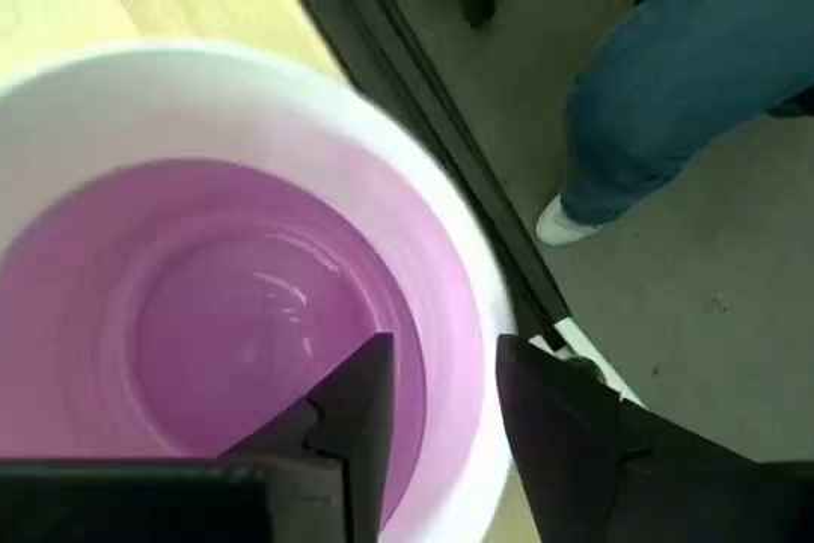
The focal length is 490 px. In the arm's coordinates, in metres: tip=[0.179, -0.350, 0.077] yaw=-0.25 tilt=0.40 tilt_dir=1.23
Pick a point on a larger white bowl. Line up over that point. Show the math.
Larger white bowl: pixel (6, 166)
Spot straight below the gripper: (434, 348)
Offset right in the picture ≈ -0.108 m
Offset up in the picture ≈ 0.047 m
Picture right, in the arm's axes = (cos(yaw), sin(yaw)) = (cos(-0.25), sin(-0.25)) = (0.969, -0.247)
Picture up, in the arm's axes = (-sin(yaw), cos(yaw)) = (0.247, 0.969)
Move = offset right · picture right + offset up · picture up = -0.108 · (0.969, -0.247) + 0.047 · (0.247, 0.969) = (-0.093, 0.072) m
Target = tip + move = (0.179, -0.350) + (-0.093, 0.072) = (0.086, -0.278) m
Distance to move = √((-0.093)² + 0.072²) = 0.118 m
Lined up to begin with (within 0.02 m)? 0.118 ≥ 0.02, so no
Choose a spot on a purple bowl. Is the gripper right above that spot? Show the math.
Purple bowl: pixel (202, 332)
Spot straight below the gripper: (434, 348)
Offset right in the picture ≈ -0.076 m
Offset up in the picture ≈ 0.002 m
Picture right, in the arm's axes = (cos(yaw), sin(yaw)) = (cos(-0.25), sin(-0.25)) = (0.969, -0.247)
Picture up, in the arm's axes = (-sin(yaw), cos(yaw)) = (0.247, 0.969)
Move = offset right · picture right + offset up · picture up = -0.076 · (0.969, -0.247) + 0.002 · (0.247, 0.969) = (-0.073, 0.021) m
Target = tip + move = (0.179, -0.350) + (-0.073, 0.021) = (0.106, -0.329) m
Distance to move = √((-0.073)² + 0.021²) = 0.076 m
Lined up (within 0.02 m)? 0.076 ≥ 0.02, so no
